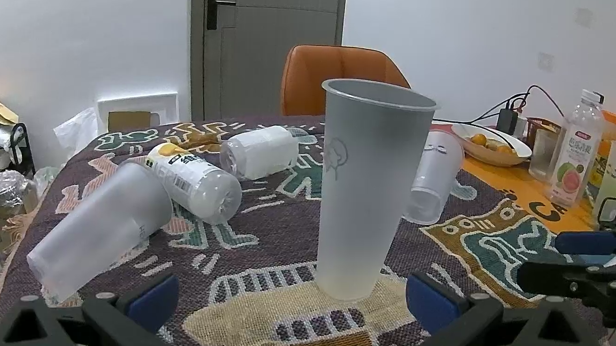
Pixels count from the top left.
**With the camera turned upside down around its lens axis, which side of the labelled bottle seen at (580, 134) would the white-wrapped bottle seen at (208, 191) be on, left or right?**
right

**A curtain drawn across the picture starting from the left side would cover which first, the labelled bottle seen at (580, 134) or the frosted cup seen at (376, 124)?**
the frosted cup

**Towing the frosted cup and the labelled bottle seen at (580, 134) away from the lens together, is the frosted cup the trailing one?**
yes

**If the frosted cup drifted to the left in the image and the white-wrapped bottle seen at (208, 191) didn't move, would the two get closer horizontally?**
yes

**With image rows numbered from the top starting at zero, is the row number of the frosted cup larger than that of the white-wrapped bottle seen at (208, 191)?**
no

